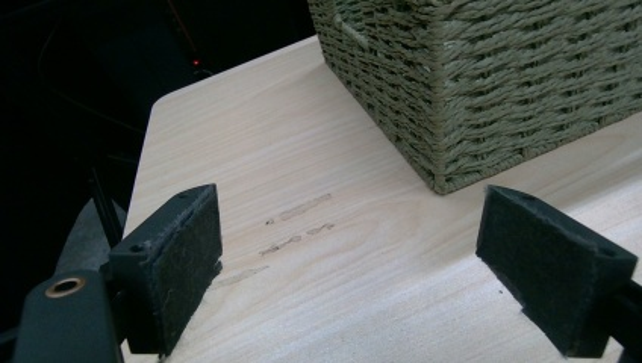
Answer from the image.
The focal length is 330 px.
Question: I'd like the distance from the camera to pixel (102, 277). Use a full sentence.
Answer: Pixel (102, 277) lies at roughly 2.5 inches from the camera.

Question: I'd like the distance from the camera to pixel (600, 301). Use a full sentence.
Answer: Pixel (600, 301) lies at roughly 2.6 inches from the camera.

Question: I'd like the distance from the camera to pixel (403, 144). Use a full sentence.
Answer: Pixel (403, 144) lies at roughly 9.3 inches from the camera.

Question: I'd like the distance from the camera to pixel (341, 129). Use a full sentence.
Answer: Pixel (341, 129) lies at roughly 11.6 inches from the camera.

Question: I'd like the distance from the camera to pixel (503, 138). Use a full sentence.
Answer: Pixel (503, 138) lies at roughly 7.6 inches from the camera.

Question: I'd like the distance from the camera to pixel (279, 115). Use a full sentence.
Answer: Pixel (279, 115) lies at roughly 13.5 inches from the camera.

